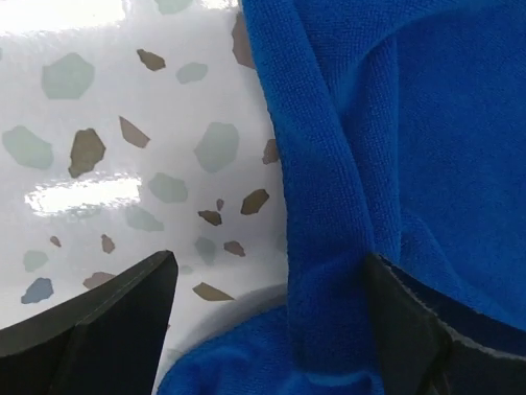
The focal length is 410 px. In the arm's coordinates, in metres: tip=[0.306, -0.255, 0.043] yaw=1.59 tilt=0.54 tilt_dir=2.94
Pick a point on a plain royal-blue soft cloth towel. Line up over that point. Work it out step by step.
Plain royal-blue soft cloth towel: pixel (437, 73)
Where the gripper would land: (261, 228)
Gap right in the picture: about 0.069 m
Gap up in the picture: about 0.066 m
Picture right, in the arm's axes = (cos(yaw), sin(yaw)) = (cos(1.59), sin(1.59)) = (-0.019, 1.000)
Picture up, in the arm's axes = (-sin(yaw), cos(yaw)) = (-1.000, -0.019)
Move = gap right * picture right + gap up * picture up = 0.069 * (-0.019, 1.000) + 0.066 * (-1.000, -0.019) = (-0.067, 0.068) m
New position = tip + move = (0.306, -0.255) + (-0.067, 0.068) = (0.239, -0.187) m
Distance to move = sqrt((-0.067)^2 + 0.068^2) = 0.095 m
Lined up already (within 0.02 m)? 0.095 >= 0.02, so no
